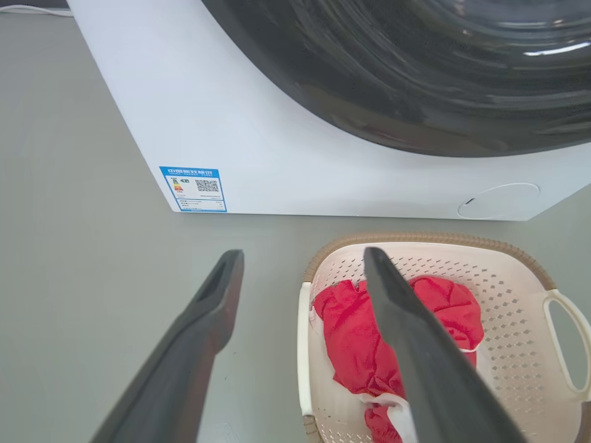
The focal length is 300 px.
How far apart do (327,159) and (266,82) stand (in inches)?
4.81

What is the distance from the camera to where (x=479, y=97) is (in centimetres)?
23.7

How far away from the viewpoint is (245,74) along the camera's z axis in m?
0.248

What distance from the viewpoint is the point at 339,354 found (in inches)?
15.97

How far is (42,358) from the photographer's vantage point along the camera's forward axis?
391mm

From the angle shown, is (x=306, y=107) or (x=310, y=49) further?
(x=306, y=107)

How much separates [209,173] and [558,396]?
47.1 cm

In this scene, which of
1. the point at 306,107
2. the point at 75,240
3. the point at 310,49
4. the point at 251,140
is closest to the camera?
the point at 310,49

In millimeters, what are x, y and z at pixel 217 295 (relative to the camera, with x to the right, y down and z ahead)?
(-22, 21, 88)

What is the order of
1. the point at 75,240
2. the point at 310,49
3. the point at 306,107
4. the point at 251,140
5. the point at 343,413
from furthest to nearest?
the point at 75,240 → the point at 343,413 → the point at 251,140 → the point at 306,107 → the point at 310,49

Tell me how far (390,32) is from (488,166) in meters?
0.233

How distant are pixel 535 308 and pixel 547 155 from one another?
0.182m

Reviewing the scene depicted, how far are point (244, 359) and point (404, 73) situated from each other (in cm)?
38.3

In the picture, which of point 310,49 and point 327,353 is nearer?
point 310,49

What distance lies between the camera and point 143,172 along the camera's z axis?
51.7cm

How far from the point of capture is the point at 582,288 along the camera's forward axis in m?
0.518

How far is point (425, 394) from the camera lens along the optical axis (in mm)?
64

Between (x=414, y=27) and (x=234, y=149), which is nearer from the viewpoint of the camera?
(x=414, y=27)

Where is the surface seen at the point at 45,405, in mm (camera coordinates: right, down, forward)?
(-298, 219, 369)

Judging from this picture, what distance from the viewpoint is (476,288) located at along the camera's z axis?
41.1 centimetres

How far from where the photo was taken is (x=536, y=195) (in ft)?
1.359

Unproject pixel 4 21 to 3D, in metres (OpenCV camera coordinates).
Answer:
(-0.636, -0.437, 0.644)

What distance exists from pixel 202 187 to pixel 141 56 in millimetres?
193
